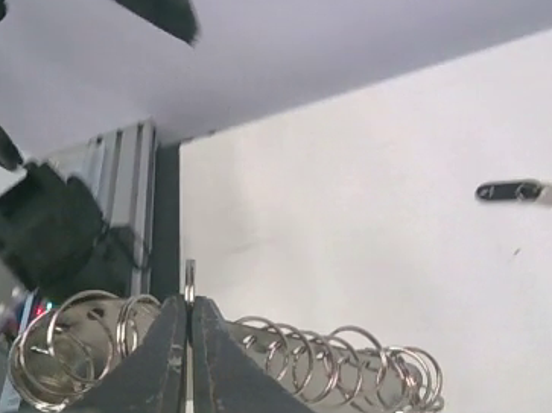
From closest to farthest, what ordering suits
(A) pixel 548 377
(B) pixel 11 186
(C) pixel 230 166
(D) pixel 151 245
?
(A) pixel 548 377, (B) pixel 11 186, (D) pixel 151 245, (C) pixel 230 166

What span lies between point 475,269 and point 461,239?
0.03 m

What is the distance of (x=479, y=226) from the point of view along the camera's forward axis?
1.637 ft

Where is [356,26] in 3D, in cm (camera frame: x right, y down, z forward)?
(9.2, -21.1, 73.0)

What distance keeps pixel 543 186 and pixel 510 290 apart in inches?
4.40

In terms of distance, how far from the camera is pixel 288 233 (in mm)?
550

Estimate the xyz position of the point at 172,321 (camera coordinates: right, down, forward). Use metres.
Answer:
(-0.022, 0.024, 0.121)

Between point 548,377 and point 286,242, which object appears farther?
point 286,242

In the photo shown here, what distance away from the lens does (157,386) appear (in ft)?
0.28

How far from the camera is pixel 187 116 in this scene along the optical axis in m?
0.78

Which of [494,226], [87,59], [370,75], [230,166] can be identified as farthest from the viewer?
[370,75]

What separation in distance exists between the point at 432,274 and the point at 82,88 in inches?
19.09

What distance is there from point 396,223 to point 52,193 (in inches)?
11.29

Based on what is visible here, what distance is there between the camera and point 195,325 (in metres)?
0.12

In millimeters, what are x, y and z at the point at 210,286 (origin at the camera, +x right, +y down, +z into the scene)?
(-59, 71, 524)

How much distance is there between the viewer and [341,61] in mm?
756

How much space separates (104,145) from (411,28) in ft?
1.32

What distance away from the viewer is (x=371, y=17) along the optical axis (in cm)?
72.5

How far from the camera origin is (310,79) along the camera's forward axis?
765 millimetres

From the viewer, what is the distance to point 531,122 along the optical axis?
1.899ft

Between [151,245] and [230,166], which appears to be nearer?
[151,245]

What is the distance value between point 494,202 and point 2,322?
0.46 m

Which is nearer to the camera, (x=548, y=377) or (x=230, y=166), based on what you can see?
(x=548, y=377)
